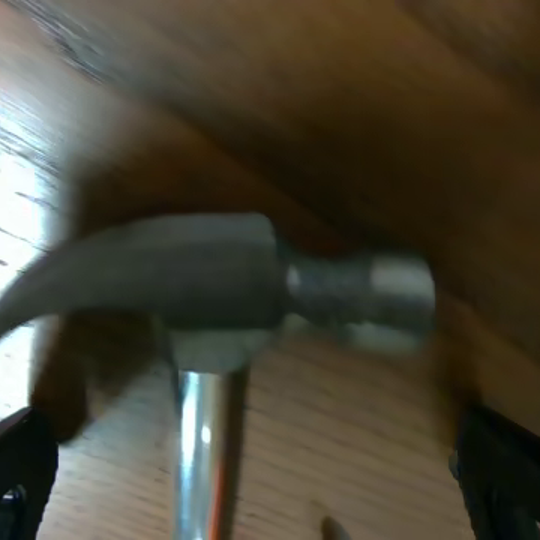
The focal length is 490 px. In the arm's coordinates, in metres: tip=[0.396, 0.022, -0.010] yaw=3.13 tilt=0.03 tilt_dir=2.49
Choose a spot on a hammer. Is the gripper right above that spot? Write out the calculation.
Hammer: at (201, 269)
Spot straight below the gripper: (244, 433)
Error right in the image: about -0.006 m
Error up in the image: about 0.044 m
Image right, in the arm's axes = (cos(yaw), sin(yaw)) = (cos(3.13), sin(3.13)) = (-1.000, 0.012)
Image up, in the arm's axes = (-sin(yaw), cos(yaw)) = (-0.012, -1.000)
Move = error right * image right + error up * image up = -0.006 * (-1.000, 0.012) + 0.044 * (-0.012, -1.000) = (0.005, -0.044) m
Target = tip + move = (0.396, 0.022) + (0.005, -0.044) = (0.401, -0.022) m
Distance to move = sqrt(0.005^2 + (-0.044)^2) = 0.044 m
Lined up (within 0.02 m)? 0.044 >= 0.02, so no
